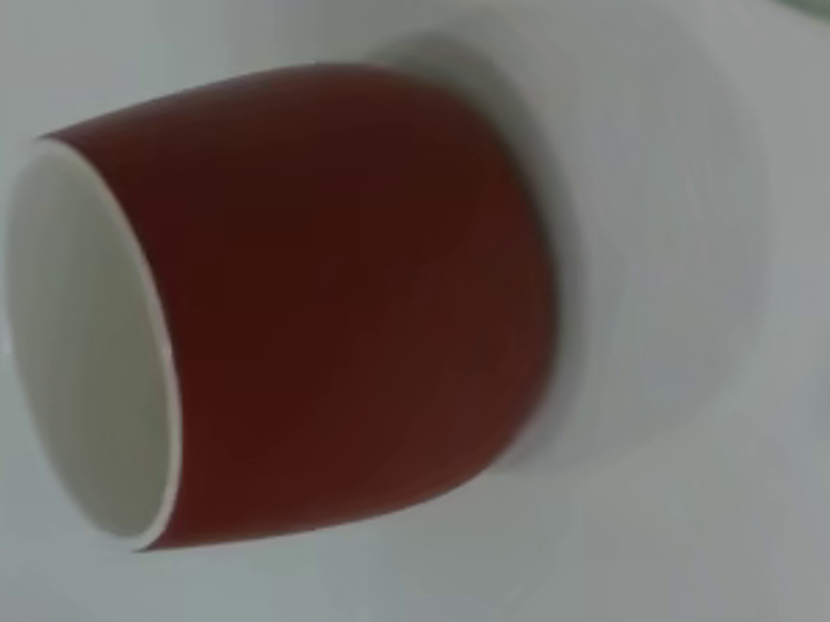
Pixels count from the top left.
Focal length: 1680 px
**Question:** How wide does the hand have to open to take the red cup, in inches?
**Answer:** 4.4 inches

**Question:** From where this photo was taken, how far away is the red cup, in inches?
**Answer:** 11.6 inches

